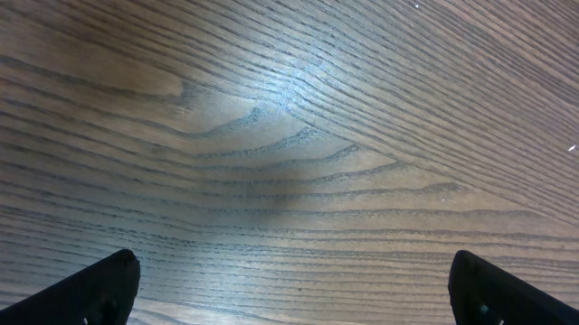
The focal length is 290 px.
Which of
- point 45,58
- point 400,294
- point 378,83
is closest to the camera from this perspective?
point 45,58

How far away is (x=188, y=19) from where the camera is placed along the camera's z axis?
0.14 meters

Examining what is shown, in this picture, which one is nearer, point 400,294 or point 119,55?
point 119,55

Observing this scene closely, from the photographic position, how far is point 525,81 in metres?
0.19

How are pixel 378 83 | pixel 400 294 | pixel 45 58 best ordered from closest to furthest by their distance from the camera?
pixel 45 58
pixel 378 83
pixel 400 294

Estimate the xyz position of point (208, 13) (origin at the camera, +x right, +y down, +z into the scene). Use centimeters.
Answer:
(-3.9, -7.1, 13.7)

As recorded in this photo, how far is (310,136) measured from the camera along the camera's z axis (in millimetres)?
166

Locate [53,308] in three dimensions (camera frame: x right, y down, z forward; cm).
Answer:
(-5.0, 3.0, 6.1)

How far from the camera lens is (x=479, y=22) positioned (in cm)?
17.4

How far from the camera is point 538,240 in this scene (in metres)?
0.24

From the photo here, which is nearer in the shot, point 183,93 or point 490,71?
point 183,93

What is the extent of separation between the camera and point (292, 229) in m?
0.18

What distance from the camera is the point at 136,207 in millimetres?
151

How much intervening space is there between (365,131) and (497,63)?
0.324ft

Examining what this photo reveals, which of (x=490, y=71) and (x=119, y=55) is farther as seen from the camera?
(x=490, y=71)

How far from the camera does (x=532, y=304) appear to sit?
0.205 ft

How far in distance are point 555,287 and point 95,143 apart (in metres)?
0.38

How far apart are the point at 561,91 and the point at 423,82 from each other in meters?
0.11

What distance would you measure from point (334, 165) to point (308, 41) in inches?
2.78

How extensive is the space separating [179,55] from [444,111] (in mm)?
157

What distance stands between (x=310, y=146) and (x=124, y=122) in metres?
0.10

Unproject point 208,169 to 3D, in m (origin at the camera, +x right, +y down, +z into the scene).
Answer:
(-0.044, 0.003, 0.156)

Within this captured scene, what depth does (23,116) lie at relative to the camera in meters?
0.13
